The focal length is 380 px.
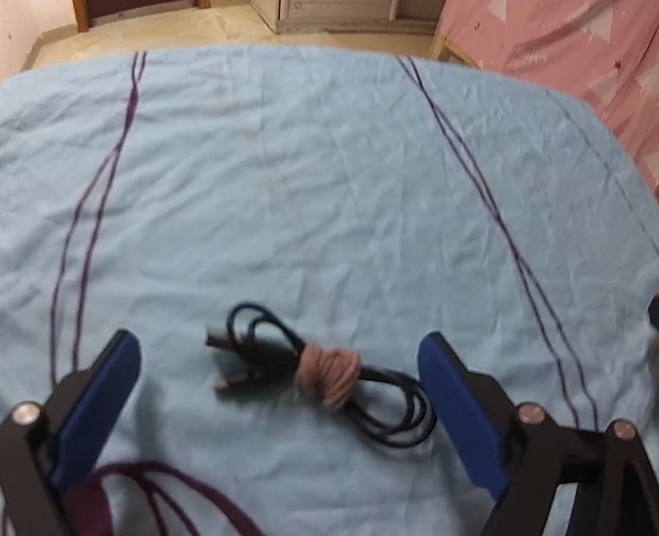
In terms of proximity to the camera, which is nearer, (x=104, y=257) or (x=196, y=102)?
(x=104, y=257)

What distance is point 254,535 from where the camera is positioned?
9.4 cm

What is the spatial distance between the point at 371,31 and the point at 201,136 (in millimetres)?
2295

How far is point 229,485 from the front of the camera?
101mm

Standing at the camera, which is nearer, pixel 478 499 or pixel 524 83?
pixel 478 499

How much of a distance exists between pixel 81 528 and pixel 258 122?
0.21m

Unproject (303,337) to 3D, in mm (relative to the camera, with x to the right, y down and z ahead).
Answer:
(-9, 25, 135)

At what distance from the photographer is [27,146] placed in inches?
6.22

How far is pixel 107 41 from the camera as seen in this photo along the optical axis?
160.1 centimetres

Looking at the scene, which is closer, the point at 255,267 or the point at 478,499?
the point at 478,499

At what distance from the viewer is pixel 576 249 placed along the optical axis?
19.0 centimetres

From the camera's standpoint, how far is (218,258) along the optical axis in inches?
5.74

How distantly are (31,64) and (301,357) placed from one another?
2.45 m

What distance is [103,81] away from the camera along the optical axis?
0.20m

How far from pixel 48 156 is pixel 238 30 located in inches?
81.96

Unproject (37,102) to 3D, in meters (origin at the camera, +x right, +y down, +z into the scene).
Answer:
(-0.194, -0.110, 0.177)

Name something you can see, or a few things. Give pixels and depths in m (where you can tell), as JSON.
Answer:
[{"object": "blue bedsheet", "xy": [273, 197], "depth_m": 0.168}, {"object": "coiled black cable", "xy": [322, 374]}]

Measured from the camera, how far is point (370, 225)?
16.9cm
